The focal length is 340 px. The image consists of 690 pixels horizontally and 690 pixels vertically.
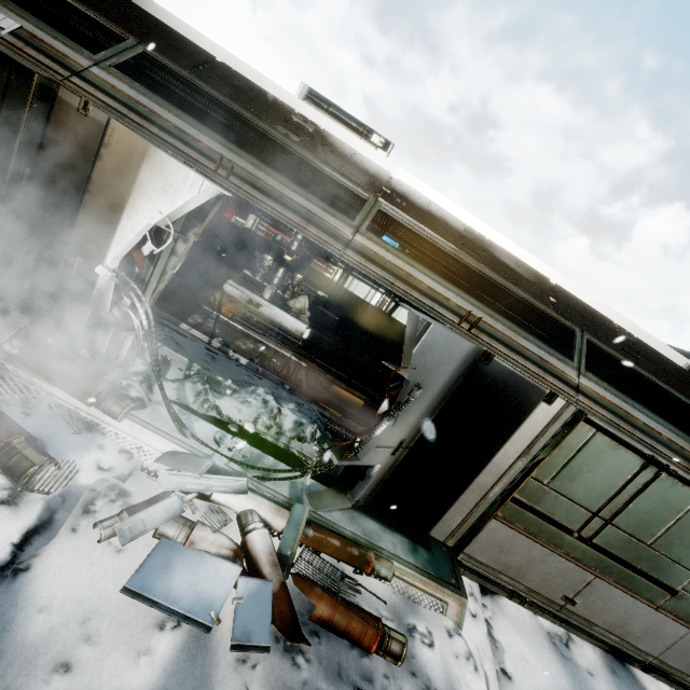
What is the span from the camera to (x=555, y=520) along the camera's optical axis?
470 centimetres

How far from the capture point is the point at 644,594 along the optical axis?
4.96 meters

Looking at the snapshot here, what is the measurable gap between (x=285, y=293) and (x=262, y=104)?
572 cm

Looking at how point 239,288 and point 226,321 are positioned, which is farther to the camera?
point 239,288

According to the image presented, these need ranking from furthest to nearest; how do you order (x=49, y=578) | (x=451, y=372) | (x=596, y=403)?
(x=596, y=403)
(x=451, y=372)
(x=49, y=578)

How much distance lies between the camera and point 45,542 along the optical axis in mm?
2855

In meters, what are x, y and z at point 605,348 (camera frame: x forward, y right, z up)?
(5.16, 3.89, -0.06)

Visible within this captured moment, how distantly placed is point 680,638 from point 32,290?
10373 mm

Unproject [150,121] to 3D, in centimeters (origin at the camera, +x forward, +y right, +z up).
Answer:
(399, -225, 259)

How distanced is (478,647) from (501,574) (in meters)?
1.07

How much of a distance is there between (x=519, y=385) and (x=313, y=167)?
23.0ft

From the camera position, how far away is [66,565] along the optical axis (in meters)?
2.80

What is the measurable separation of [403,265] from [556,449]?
120 inches

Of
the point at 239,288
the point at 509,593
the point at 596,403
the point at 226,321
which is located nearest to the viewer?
the point at 596,403

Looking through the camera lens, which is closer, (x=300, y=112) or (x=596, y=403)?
(x=596, y=403)

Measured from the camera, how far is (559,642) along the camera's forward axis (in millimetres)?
4953

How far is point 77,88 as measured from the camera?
12.6 feet

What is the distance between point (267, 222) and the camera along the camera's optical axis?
39.3 ft

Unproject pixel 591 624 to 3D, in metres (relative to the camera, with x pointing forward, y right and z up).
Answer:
(5.17, 3.69, -4.19)

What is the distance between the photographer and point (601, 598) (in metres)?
5.03

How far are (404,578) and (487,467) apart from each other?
1.77 m

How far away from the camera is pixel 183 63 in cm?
545

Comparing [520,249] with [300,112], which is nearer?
[300,112]
